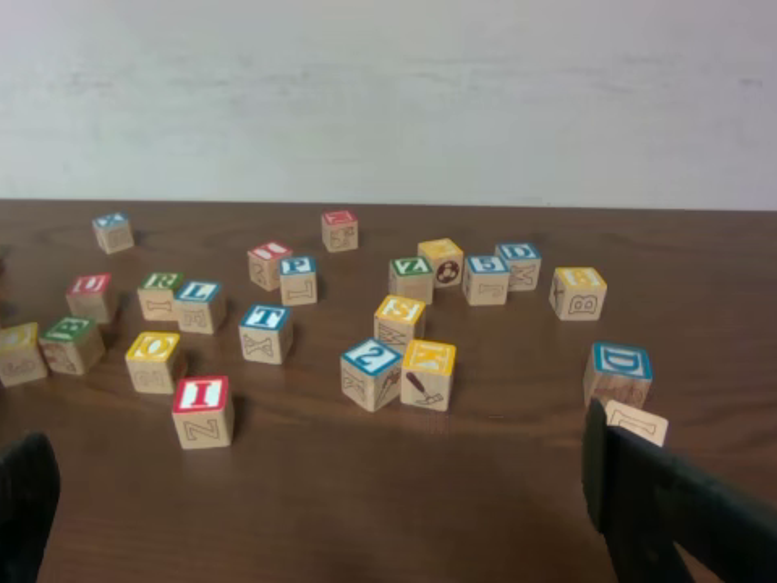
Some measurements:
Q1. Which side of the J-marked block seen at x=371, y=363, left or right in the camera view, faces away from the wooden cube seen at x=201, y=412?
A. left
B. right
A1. B

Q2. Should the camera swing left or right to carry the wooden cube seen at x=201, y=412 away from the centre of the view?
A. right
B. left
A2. A

